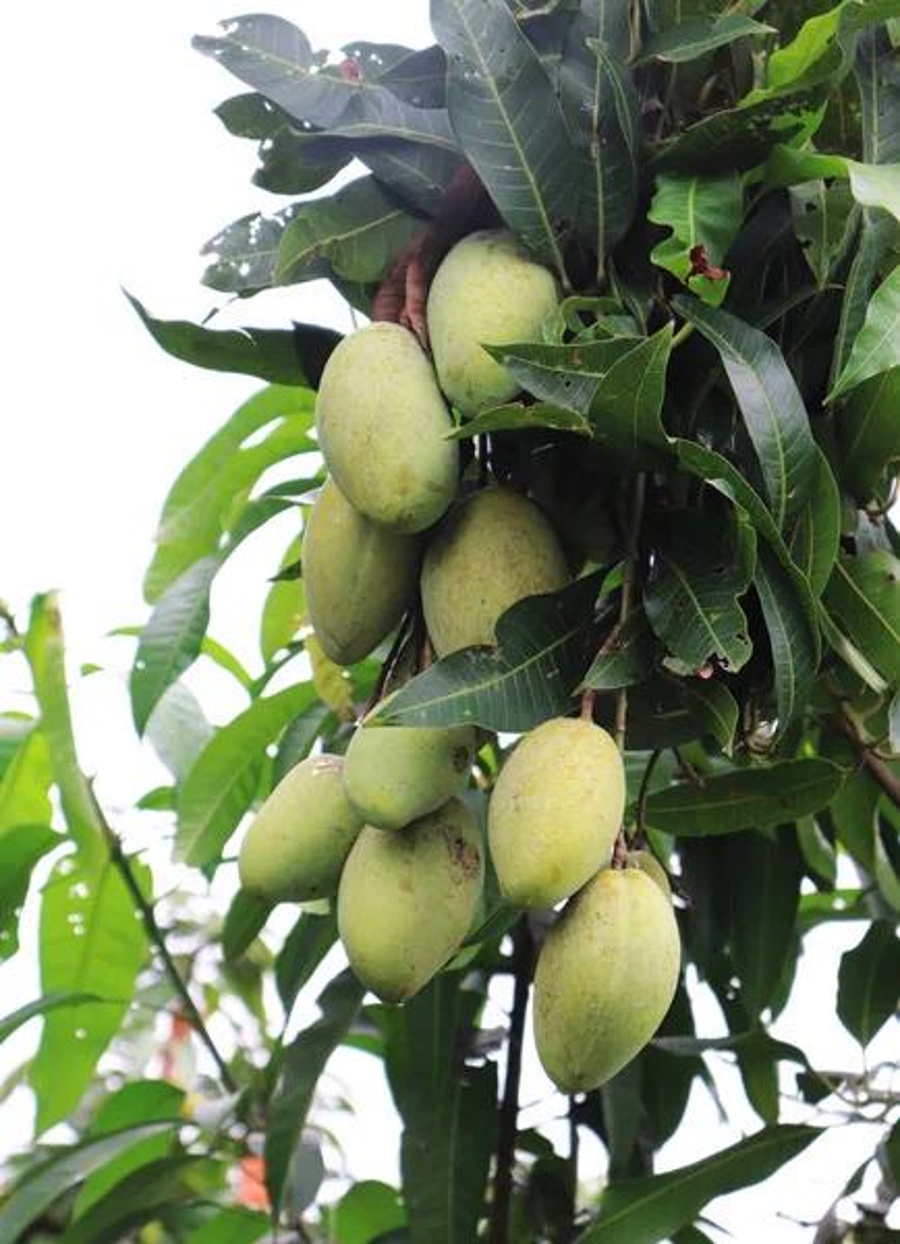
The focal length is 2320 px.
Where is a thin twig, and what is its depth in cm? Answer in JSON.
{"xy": [513, 1089], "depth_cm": 153.4}
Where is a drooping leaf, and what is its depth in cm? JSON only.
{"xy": [305, 1077], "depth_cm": 149.5}
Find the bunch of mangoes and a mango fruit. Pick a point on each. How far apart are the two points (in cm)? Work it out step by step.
Bunch of mangoes: pixel (422, 774), depth ≈ 105.2 cm
Mango fruit: pixel (604, 979), depth ≈ 100.1 cm
Difference across the image ≈ 11.7 cm
Depth difference = 105.2 − 100.1 = 5.1 cm
Distance = √(difference across the image² + depth difference²) = √(11.7² + 5.1²) = 12.8 cm
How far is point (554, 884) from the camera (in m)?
1.00
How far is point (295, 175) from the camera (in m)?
1.19
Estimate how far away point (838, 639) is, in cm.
111.6
